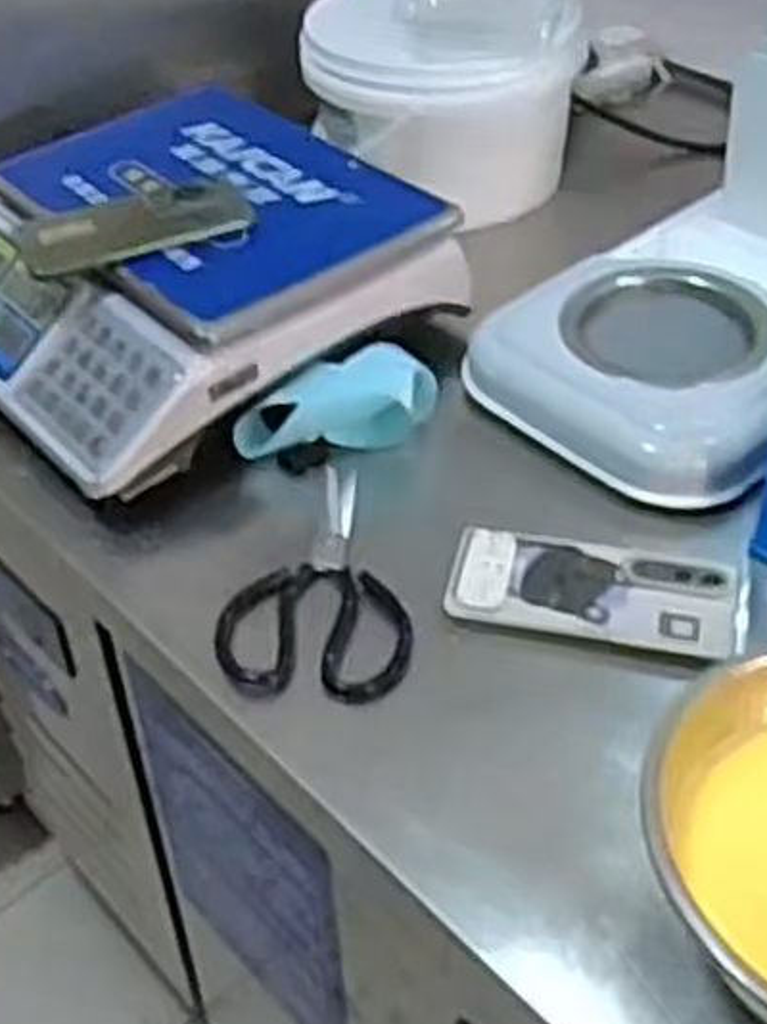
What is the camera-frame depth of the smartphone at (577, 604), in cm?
78.5
